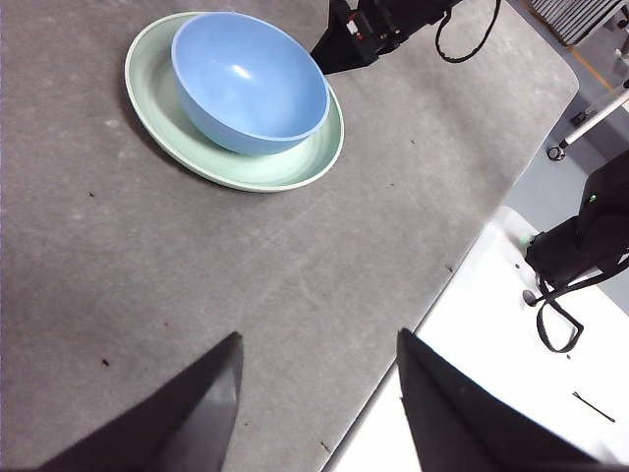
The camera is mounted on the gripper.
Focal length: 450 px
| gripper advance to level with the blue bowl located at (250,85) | 14.3 inches |
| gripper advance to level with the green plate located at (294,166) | 12.3 inches |
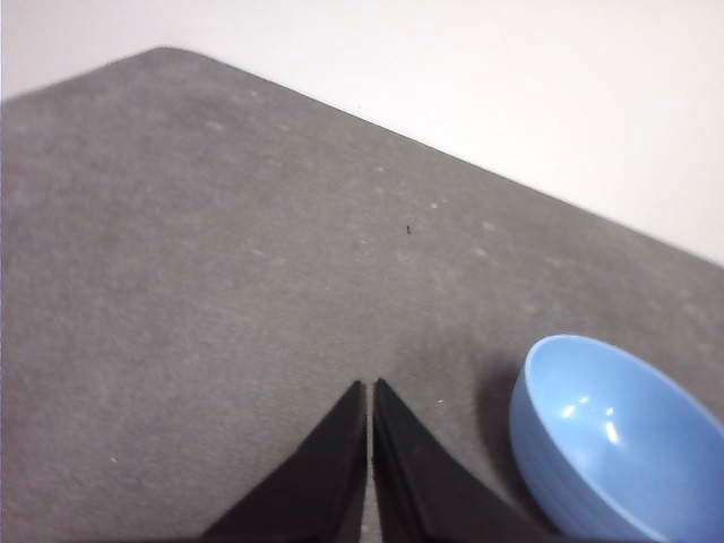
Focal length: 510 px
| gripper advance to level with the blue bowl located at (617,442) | 6.0 inches |
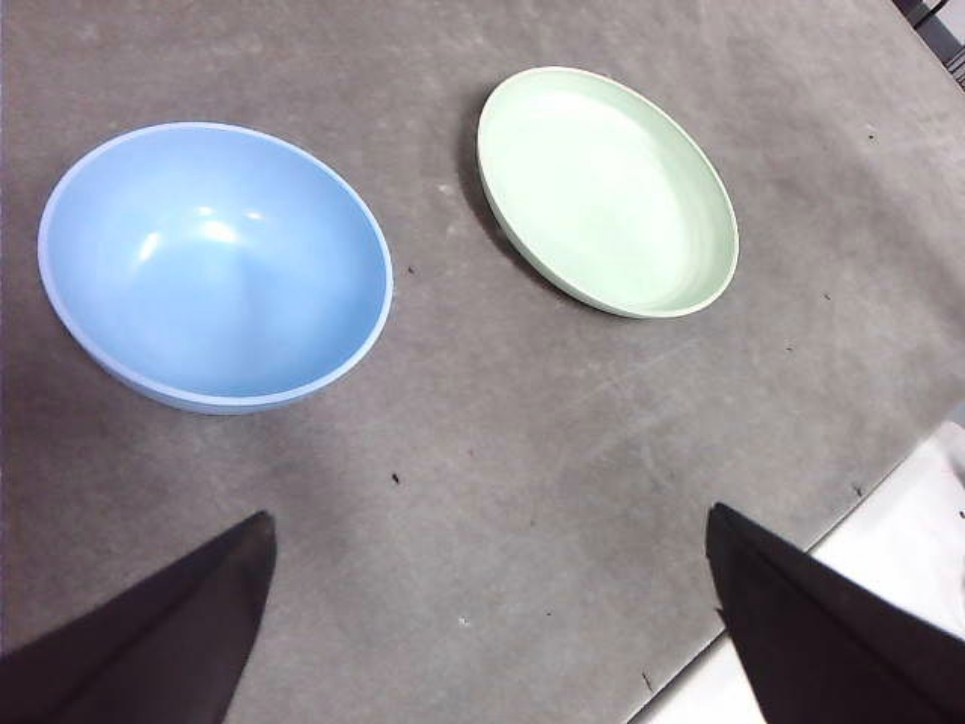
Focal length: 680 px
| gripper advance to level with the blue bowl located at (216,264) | 8.6 inches |
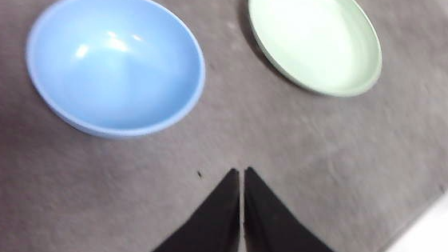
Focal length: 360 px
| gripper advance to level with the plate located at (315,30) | 15.4 inches |
